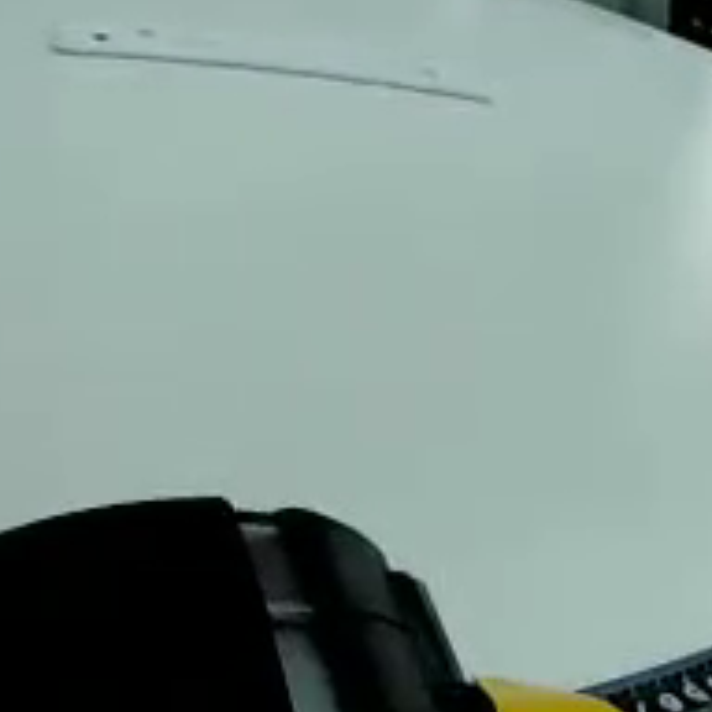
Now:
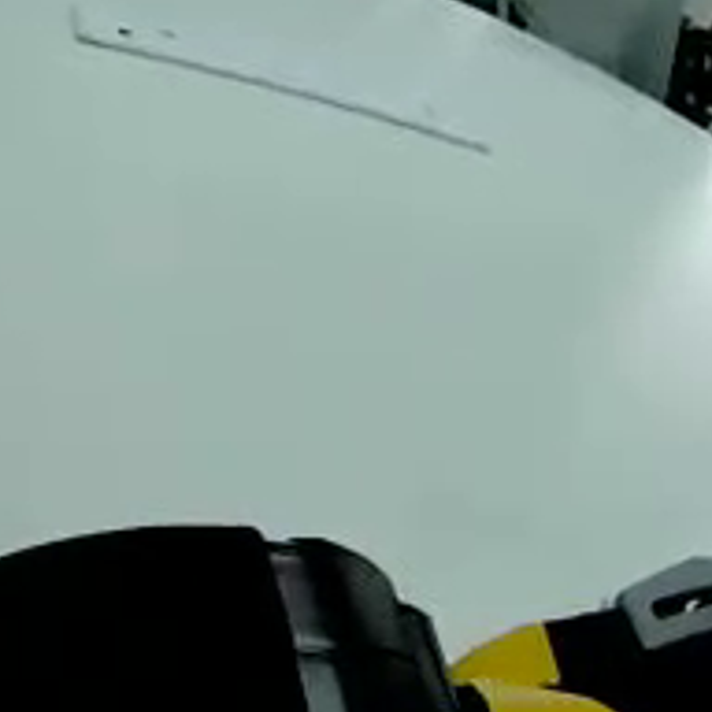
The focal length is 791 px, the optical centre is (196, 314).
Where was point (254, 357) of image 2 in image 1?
[271, 343]
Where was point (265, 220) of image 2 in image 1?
[270, 203]
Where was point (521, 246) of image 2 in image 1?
[539, 192]
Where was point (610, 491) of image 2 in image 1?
[662, 429]
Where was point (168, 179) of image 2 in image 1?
[166, 177]
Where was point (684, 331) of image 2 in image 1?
out of view
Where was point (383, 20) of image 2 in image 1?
out of view
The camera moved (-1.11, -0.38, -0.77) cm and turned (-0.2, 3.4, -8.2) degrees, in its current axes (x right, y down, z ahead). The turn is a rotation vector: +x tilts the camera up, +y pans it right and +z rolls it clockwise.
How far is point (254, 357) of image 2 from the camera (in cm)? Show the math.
Match in image 1: (271, 343)
Lens distortion: small
With the camera's turn undone = (271, 343) rotated by (0.2, -3.4, 8.2) degrees = (219, 347)
Disparity in x = 219 - 254 = -35 px
Pixels from centre = 219 - 196 = 23 px
Depth = (focal length * move right - pixels from centre * move ahead) / disparity = (791 * (-1.11) - 23 * (-0.77)) / (-35) = (-878.01 - (-17.71)) / (-35) = -860.3 / (-35) = 24.6 cm
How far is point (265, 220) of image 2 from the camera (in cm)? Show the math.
Match in image 1: (270, 203)
Lens distortion: small
With the camera's turn undone = (270, 203) rotated by (0.2, -3.4, 8.2) degrees = (238, 209)
Disparity in x = 238 - 265 = -27 px
Pixels from centre = 238 - 196 = 42 px
Depth = (focal length * move right - pixels from centre * move ahead) / disparity = (791 * (-1.11) - 42 * (-0.77)) / (-27) = (-878.01 - (-32.34)) / (-27) = -845.67 / (-27) = 31.3 cm
